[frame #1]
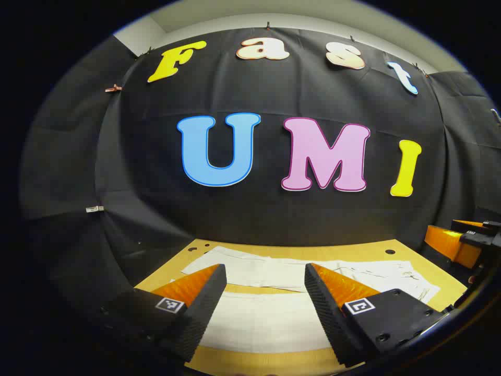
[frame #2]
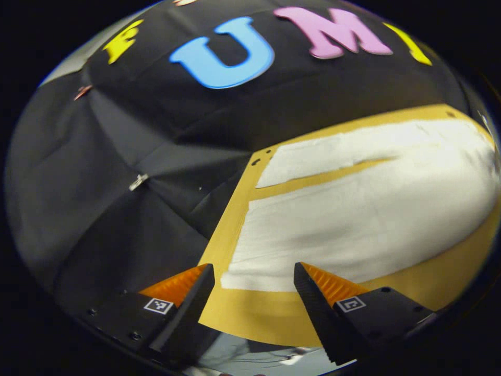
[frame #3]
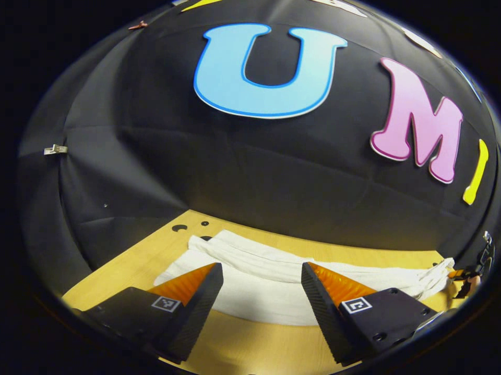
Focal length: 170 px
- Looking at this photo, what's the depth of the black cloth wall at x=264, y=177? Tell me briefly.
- The black cloth wall at x=264, y=177 sits about 36.8 cm away.
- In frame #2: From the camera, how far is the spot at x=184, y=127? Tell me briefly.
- The camera is 60.4 cm from the spot at x=184, y=127.
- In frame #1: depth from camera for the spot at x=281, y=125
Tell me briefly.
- About 57.3 cm from the camera.
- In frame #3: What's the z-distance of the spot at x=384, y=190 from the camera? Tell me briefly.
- Depth: 29.5 cm.
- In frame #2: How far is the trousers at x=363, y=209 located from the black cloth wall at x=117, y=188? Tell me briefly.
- It comes to 87.7 cm.
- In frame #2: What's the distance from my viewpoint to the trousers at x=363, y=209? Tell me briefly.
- I'd estimate 25.9 cm.
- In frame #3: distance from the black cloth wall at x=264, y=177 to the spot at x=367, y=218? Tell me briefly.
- I'd say 29.5 cm.
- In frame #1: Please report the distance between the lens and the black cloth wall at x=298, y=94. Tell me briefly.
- The depth is 53.9 cm.
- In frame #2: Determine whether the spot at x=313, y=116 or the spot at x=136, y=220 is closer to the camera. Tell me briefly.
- That's the spot at x=313, y=116.
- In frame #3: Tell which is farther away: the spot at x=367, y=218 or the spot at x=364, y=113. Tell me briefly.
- The spot at x=367, y=218 is more distant.
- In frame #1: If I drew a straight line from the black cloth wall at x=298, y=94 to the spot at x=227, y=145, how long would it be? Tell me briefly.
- approx 36.3 cm
